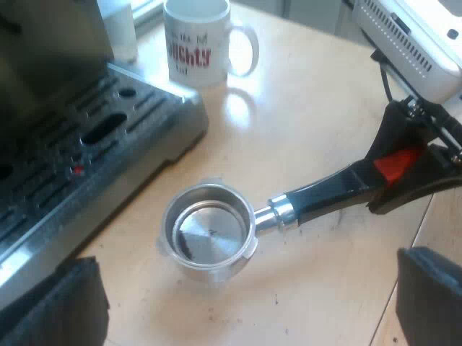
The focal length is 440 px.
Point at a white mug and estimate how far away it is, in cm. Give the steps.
Location: (196, 43)
Edge pixels: (167, 43), (258, 43)
Size in pixels = 258 - 167 = 91 px
Actual size ~ 11.3 cm
Depth = focal length * actual size / size in pixels = 440 * 11.3 / 91 = 54.6 cm
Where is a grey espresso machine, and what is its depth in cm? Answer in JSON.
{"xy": [43, 54], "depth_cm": 43.0}
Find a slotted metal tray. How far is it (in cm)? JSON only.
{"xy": [108, 134], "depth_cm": 43.3}
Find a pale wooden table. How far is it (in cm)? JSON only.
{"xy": [310, 130], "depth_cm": 52.9}
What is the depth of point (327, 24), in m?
0.95
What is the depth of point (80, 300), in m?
0.10
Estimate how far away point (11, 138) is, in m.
0.41
